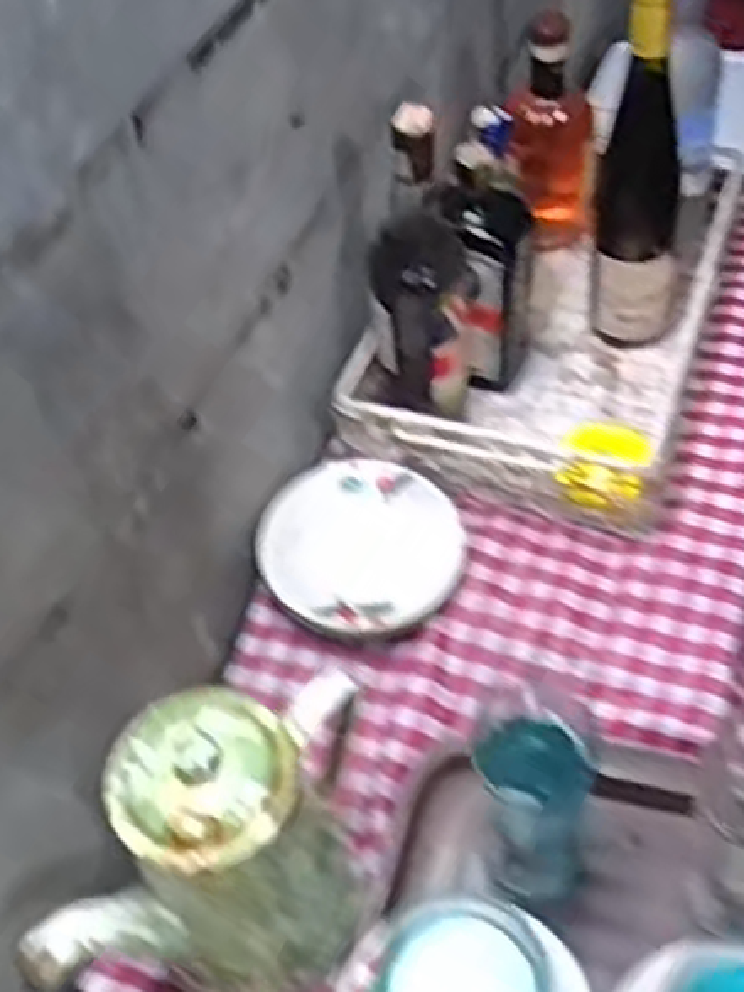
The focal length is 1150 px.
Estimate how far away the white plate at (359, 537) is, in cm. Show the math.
Edge pixels: (252, 548), (467, 548)
Physical span ≈ 16.0 cm
Apparent span = 467 - 252 = 215 px
Depth = focal length × physical span / apparent span = 1150 × 16.0 / 215 = 85.6 cm
